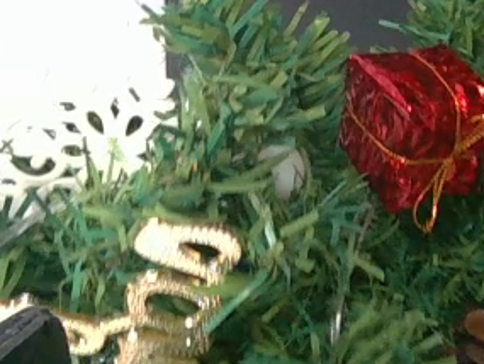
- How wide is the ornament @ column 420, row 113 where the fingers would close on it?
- ~5.1 cm
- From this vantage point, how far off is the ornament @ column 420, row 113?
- ~17.3 cm
